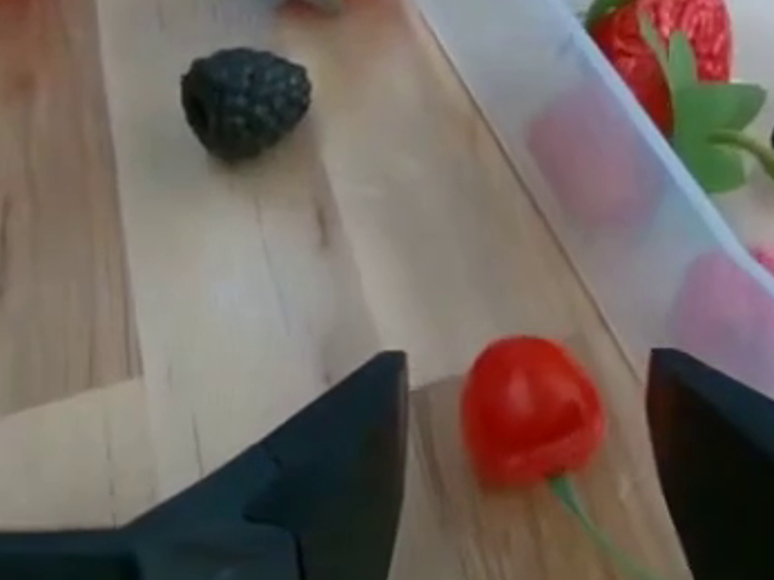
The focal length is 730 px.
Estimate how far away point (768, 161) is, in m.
0.153
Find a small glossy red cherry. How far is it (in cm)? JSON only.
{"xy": [527, 407], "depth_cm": 11.7}
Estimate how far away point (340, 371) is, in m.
0.139
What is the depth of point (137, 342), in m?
0.140
